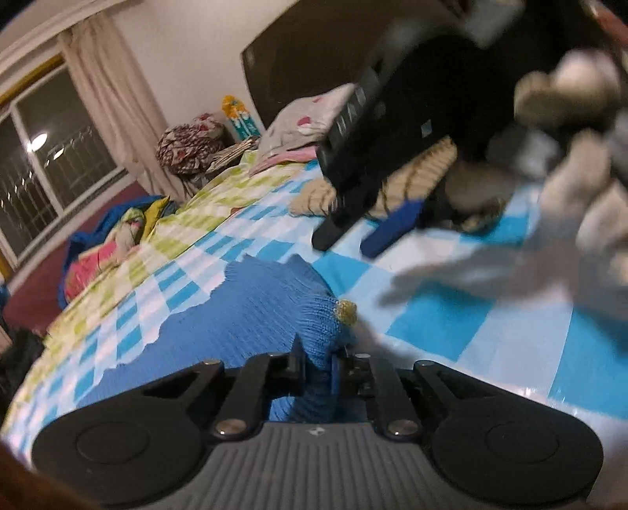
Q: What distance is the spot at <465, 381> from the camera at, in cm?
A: Approximately 7.8 centimetres.
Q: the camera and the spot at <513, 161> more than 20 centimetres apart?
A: no
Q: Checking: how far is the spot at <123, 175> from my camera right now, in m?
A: It's about 1.796 metres away.
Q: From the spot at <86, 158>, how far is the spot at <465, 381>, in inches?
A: About 106.9 inches, straight-line.
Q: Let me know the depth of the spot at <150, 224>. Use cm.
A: It's about 157.6 centimetres away.
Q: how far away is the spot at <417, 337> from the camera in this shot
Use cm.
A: Its depth is about 17.1 centimetres.
